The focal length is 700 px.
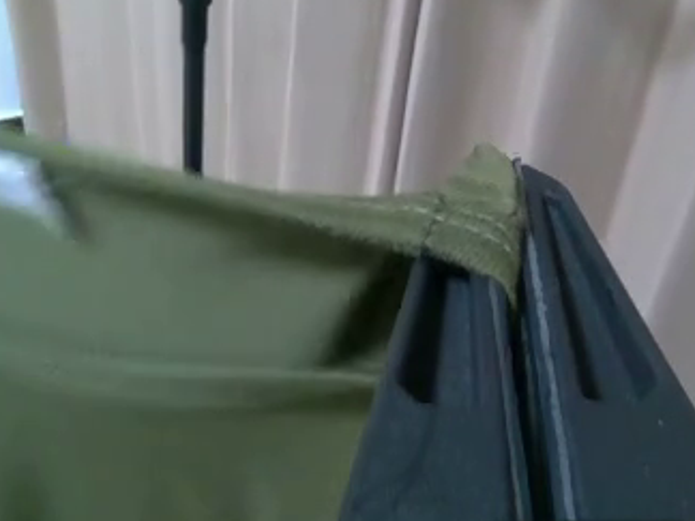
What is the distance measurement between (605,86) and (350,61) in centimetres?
34.1

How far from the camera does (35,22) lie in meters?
1.40

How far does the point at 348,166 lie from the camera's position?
0.96 metres

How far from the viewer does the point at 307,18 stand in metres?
0.83

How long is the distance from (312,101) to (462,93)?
0.703 feet

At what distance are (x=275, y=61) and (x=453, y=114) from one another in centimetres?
35.0

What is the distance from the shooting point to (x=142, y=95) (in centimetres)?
126.0

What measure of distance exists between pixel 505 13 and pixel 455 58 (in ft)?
0.24

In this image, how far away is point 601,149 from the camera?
0.69m

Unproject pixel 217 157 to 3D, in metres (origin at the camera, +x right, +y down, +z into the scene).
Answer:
(-0.205, -0.168, 1.163)

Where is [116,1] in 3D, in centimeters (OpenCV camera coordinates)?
(-37.3, -42.6, 117.9)

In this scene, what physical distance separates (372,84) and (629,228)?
0.37 meters

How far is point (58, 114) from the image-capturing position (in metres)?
1.51

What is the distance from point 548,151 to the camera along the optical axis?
73.5 centimetres

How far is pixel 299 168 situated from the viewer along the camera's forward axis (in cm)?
97.6

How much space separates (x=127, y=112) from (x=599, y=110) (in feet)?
3.03

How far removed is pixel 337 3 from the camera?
2.698 ft

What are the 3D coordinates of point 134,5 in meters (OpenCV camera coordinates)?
(-0.335, -0.406, 1.141)
